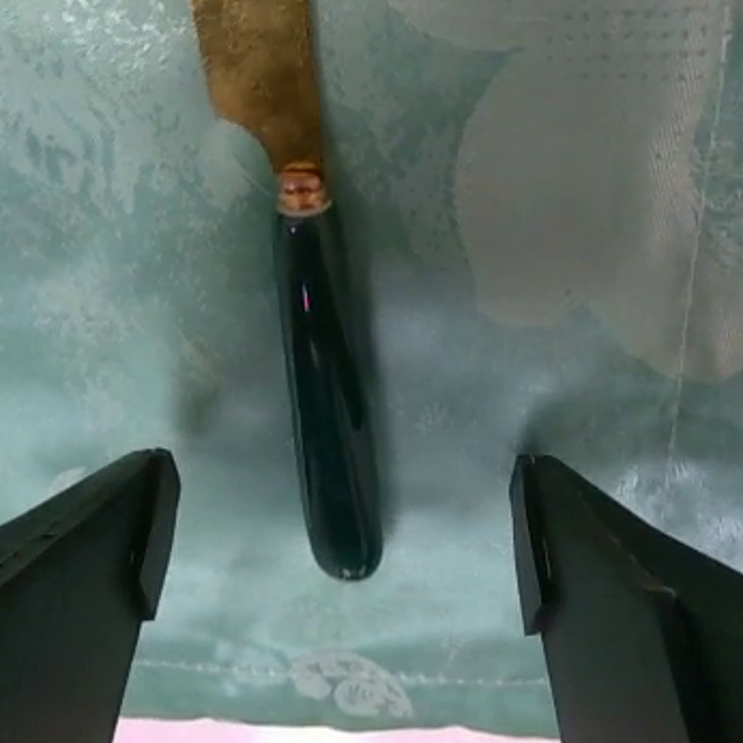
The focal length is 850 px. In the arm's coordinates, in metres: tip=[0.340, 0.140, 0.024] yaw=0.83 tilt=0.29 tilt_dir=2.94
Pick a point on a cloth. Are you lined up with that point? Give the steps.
Cloth: pixel (634, 114)
Going straight down, the gripper lands at: (341, 471)
Error right in the picture ≈ 0.040 m
Error up in the picture ≈ 0.064 m
Picture right, in the arm's axes = (cos(yaw), sin(yaw)) = (cos(0.83), sin(0.83)) = (0.675, 0.738)
Picture up, in the arm's axes = (-sin(yaw), cos(yaw)) = (-0.738, 0.675)
Move = error right * picture right + error up * picture up = 0.040 * (0.675, 0.738) + 0.064 * (-0.738, 0.675) = (-0.020, 0.073) m
Target = tip + move = (0.340, 0.140) + (-0.020, 0.073) = (0.320, 0.213) m
Length of the move = sqrt((-0.020)^2 + 0.073^2) = 0.076 m
Lined up (within 0.02 m)? 0.076 >= 0.02, so no
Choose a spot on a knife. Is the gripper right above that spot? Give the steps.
Knife: pixel (323, 396)
Going straight down, the gripper lands at: (341, 471)
Error right in the picture ≈ -0.002 m
Error up in the picture ≈ 0.017 m
Picture right, in the arm's axes = (cos(yaw), sin(yaw)) = (cos(0.83), sin(0.83)) = (0.675, 0.738)
Picture up, in the arm's axes = (-sin(yaw), cos(yaw)) = (-0.738, 0.675)
Move = error right * picture right + error up * picture up = -0.002 * (0.675, 0.738) + 0.017 * (-0.738, 0.675) = (-0.014, 0.010) m
Target = tip + move = (0.340, 0.140) + (-0.014, 0.010) = (0.326, 0.150) m
Length of the move = sqrt((-0.014)^2 + 0.010^2) = 0.017 m
Lined up (within 0.02 m)? 0.017 < 0.02, so yes
